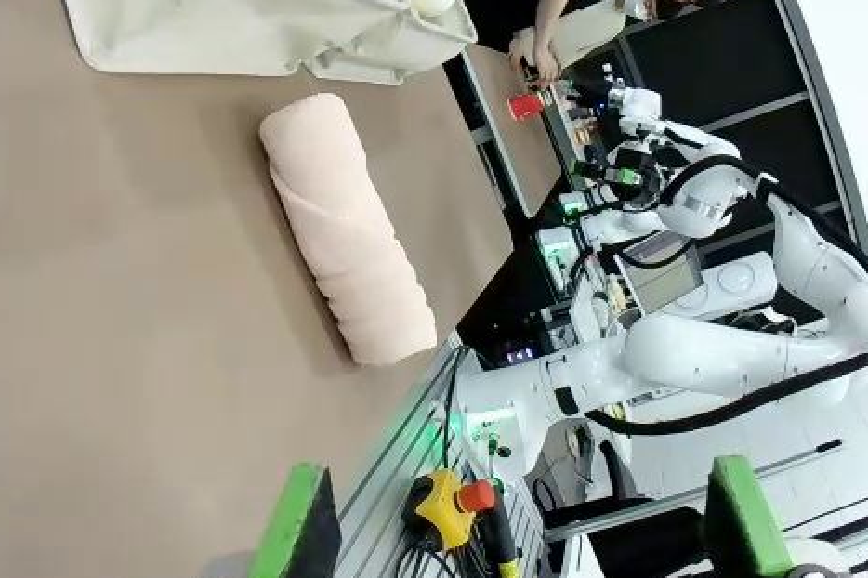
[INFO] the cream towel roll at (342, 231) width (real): 71 millimetres
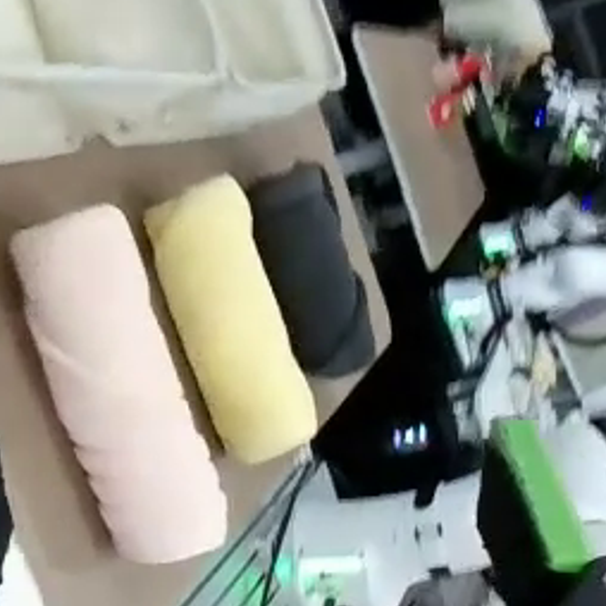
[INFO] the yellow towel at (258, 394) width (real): 77 millimetres
